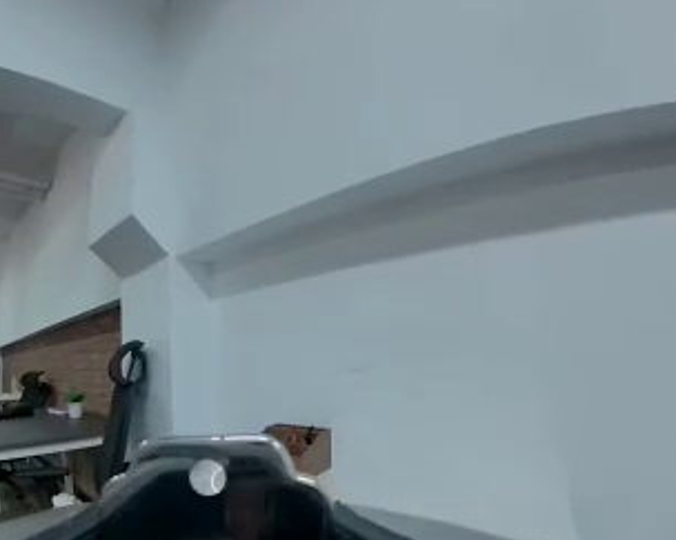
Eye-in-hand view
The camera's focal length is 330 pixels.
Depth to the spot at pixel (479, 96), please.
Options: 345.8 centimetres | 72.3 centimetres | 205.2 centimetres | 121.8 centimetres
72.3 centimetres
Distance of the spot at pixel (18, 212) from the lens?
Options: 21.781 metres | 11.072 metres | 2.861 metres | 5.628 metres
2.861 metres
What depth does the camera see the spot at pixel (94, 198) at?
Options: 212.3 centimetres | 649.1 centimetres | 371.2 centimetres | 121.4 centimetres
121.4 centimetres
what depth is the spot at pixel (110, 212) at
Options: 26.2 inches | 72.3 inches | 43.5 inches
43.5 inches
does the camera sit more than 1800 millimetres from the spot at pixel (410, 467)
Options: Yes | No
No
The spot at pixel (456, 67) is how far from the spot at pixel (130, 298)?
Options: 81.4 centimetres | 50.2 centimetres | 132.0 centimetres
132.0 centimetres
